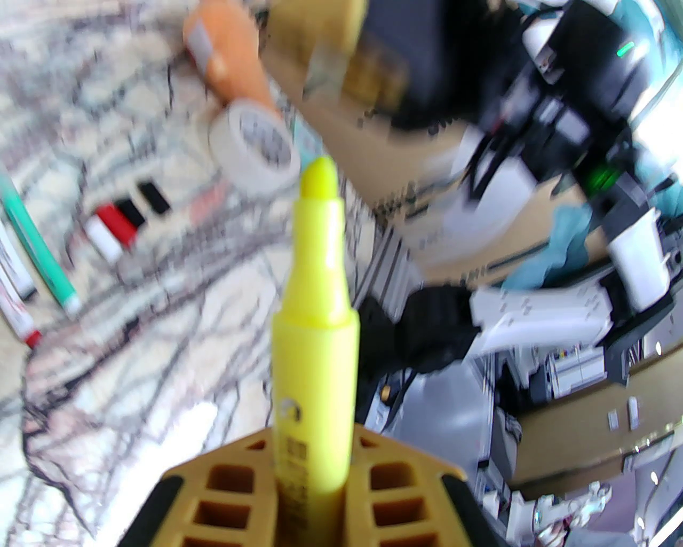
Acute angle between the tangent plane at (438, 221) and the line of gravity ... 3°
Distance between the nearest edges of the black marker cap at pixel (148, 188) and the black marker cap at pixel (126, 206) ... 0.7 inches
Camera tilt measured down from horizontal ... 32°
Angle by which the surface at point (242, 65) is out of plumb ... 58°
